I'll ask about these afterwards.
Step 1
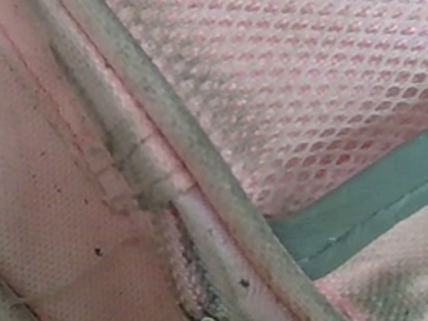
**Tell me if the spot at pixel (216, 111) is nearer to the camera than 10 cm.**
Yep.

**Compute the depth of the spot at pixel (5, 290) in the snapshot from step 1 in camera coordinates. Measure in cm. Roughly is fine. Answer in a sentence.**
It's 10 cm away.

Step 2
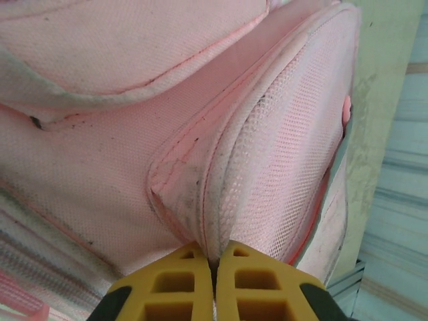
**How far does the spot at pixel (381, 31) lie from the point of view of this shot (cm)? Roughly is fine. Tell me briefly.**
Close to 44 cm.

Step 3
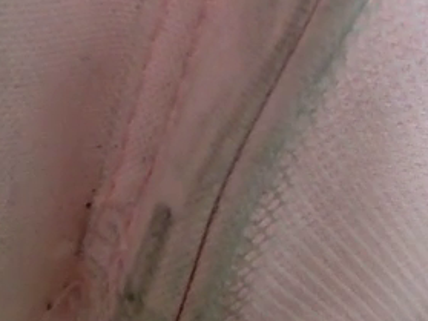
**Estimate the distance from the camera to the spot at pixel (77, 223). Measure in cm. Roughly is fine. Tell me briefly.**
Looks like 11 cm.

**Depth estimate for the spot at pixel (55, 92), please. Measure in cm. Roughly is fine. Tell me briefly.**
Roughly 10 cm from the viewpoint.

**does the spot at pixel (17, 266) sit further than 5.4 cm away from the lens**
Yep.

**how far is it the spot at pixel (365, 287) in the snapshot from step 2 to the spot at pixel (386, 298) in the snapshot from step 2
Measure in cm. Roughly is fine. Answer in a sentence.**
They're about 5 cm apart.

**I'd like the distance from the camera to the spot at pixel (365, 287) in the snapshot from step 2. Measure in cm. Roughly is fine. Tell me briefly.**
Roughly 63 cm.

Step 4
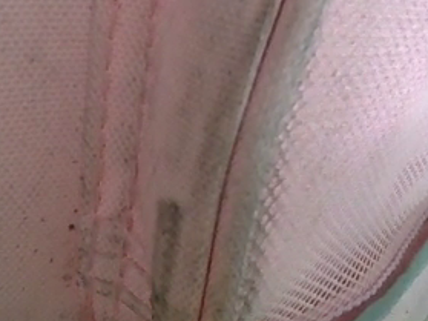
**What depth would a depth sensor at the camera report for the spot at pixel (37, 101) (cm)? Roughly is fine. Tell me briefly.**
10 cm from the camera.

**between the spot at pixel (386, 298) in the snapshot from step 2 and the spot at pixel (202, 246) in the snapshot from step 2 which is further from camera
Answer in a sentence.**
The more distant is the spot at pixel (386, 298) in the snapshot from step 2.

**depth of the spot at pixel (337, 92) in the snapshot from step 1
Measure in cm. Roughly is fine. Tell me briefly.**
Approximately 9 cm.

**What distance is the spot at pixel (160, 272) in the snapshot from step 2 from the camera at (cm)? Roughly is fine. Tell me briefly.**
Approximately 7 cm.

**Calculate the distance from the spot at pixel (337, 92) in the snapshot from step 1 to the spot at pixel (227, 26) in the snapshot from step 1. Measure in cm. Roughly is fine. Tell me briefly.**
Somewhere around 2 cm.

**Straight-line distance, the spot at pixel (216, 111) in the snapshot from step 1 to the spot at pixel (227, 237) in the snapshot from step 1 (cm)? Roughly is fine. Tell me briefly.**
Estimated: 2 cm.

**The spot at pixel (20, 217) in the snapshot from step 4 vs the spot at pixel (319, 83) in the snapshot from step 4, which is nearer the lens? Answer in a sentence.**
The spot at pixel (319, 83) in the snapshot from step 4 is nearer.

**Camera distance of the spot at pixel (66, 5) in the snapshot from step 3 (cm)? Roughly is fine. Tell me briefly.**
Roughly 9 cm from the viewpoint.

